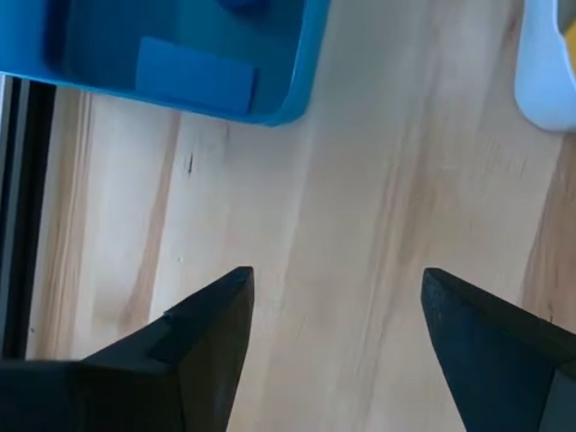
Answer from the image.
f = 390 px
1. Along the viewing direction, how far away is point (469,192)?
21.4 cm
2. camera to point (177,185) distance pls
25.8 cm
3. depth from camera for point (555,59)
14.0 cm
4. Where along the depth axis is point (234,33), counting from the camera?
23.8 cm
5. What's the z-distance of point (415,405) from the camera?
23.4 cm
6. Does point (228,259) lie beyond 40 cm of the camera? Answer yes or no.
no
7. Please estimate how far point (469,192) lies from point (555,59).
8.7 cm
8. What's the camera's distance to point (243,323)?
9.3 cm
